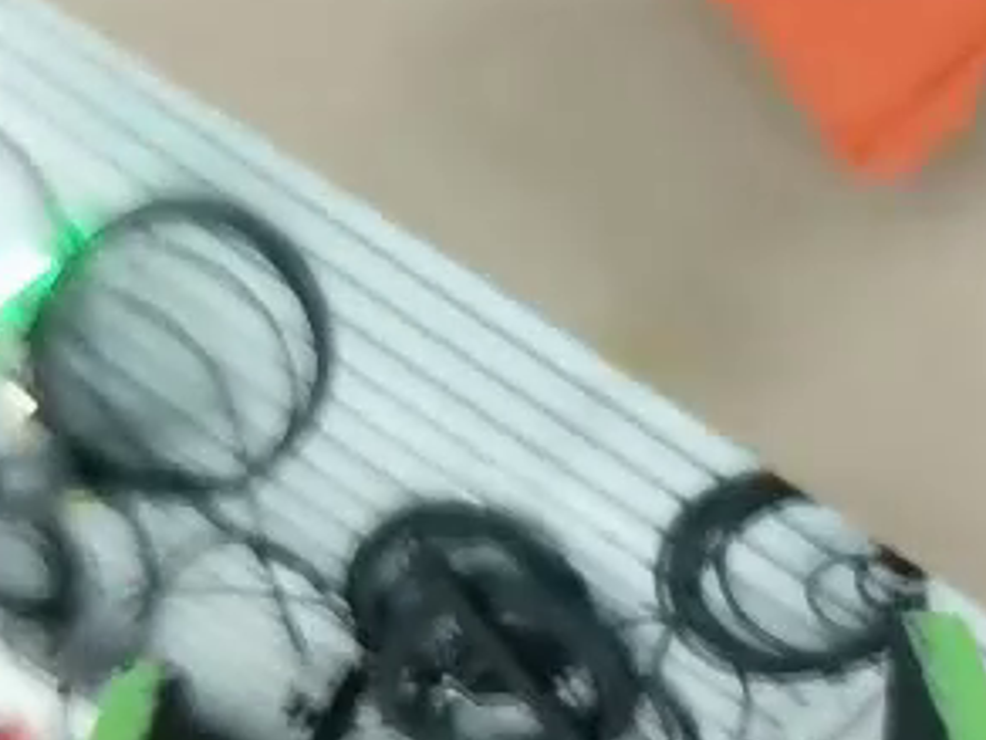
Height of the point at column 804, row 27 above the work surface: 5.2 centimeters.
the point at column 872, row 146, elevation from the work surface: 3.0 centimeters.
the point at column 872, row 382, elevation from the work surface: 0.0 centimeters.
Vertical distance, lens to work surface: 53.4 centimeters.
